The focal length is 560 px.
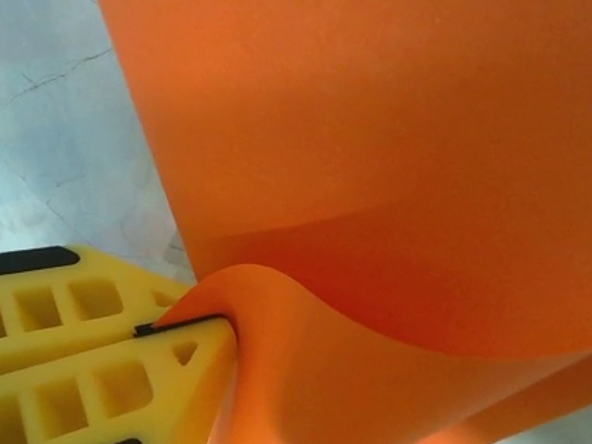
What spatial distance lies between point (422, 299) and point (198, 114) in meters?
0.054

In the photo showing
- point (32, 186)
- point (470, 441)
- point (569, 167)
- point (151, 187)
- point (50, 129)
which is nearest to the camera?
point (569, 167)

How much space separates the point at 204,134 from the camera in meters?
0.111

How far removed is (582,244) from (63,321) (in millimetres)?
89

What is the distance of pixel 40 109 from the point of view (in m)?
0.157

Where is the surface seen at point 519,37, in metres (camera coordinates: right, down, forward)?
(0.026, -0.022, 0.071)

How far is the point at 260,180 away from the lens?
106mm

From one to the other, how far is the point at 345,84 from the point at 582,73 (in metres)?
0.032

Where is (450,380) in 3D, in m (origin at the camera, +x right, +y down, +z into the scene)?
(0.023, 0.024, 0.087)

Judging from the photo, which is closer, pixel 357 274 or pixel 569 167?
pixel 569 167

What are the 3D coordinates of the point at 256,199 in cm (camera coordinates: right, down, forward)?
(-0.8, -0.4, 10.9)

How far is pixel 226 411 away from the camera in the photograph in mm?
118

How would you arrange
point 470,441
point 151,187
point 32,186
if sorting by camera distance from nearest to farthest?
point 470,441, point 151,187, point 32,186

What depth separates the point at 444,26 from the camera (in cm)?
7.6

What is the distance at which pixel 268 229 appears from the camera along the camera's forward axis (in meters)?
0.110

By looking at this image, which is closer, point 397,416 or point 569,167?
point 569,167

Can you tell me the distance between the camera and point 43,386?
94 mm

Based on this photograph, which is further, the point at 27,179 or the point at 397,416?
the point at 27,179

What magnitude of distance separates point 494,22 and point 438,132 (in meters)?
0.016

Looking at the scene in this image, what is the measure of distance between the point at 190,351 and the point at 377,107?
0.196 ft

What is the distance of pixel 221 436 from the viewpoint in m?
0.118

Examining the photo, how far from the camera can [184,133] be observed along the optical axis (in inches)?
4.48

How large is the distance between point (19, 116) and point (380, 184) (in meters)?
0.128
